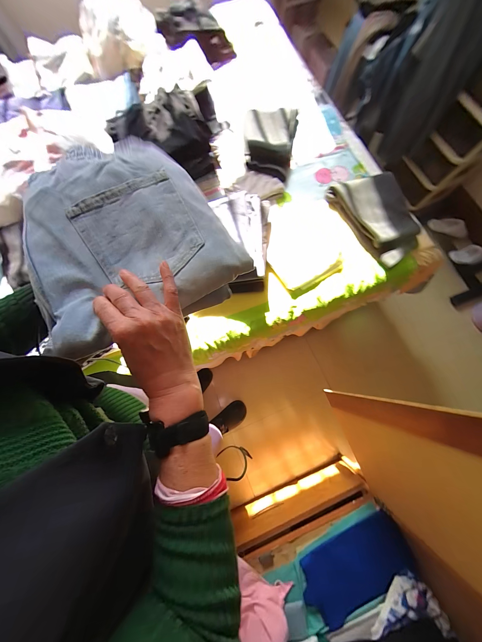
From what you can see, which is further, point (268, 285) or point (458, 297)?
point (458, 297)

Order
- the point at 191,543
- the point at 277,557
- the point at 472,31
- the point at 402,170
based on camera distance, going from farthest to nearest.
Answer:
the point at 402,170
the point at 472,31
the point at 277,557
the point at 191,543

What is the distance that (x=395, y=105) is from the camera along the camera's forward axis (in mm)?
1168

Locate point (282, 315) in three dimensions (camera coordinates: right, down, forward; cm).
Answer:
(15.7, -1.9, 85.8)

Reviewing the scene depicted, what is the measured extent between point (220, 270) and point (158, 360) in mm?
136

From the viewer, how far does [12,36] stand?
1.271m

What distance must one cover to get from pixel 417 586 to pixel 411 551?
0.099 metres

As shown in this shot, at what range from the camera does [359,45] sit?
44.76 inches

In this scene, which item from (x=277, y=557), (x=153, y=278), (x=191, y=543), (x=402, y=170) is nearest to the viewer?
(x=191, y=543)

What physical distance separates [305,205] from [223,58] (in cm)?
88.8

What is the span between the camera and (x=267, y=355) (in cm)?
194.9

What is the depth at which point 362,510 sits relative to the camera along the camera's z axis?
0.847 meters

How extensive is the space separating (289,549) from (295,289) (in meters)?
0.934

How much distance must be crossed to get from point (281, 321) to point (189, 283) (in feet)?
2.010

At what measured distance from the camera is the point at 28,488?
141mm

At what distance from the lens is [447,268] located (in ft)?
4.776

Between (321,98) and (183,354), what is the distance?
1.435m

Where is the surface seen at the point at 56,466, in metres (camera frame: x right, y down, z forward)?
(-0.128, 0.101, 0.159)

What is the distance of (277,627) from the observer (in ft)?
2.318

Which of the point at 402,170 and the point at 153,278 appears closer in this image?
the point at 153,278

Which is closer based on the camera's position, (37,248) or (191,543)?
(191,543)

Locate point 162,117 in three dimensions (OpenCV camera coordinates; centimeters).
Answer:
(-29.7, -77.3, 87.1)

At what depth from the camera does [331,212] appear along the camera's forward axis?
37.56 inches
